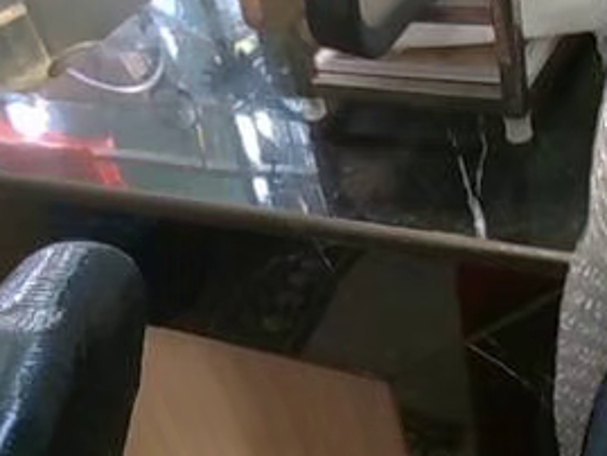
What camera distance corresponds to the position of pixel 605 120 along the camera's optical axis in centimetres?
21.2

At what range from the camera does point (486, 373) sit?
42.6 cm

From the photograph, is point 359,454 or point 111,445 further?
point 359,454

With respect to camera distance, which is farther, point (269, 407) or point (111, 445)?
point (269, 407)

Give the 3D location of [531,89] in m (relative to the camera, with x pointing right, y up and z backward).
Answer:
(0.102, 0.063, -0.414)

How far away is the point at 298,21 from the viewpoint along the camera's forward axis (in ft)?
1.32

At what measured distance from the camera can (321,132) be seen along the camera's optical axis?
18.37 inches

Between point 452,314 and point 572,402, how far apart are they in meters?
0.07

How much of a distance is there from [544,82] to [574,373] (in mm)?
149

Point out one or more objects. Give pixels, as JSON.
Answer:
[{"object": "dark countertop", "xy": [37, 156]}]

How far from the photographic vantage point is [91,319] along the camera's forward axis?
0.264ft

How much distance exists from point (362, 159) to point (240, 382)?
18.4 cm

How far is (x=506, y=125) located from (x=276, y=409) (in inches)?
9.18

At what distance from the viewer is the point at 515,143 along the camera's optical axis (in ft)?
1.37

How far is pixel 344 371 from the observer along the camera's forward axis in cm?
48.6

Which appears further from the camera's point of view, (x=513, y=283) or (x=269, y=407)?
(x=269, y=407)

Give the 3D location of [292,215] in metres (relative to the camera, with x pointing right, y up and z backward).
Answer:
(-0.006, 0.006, -0.424)

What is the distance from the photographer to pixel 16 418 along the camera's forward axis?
0.216 feet
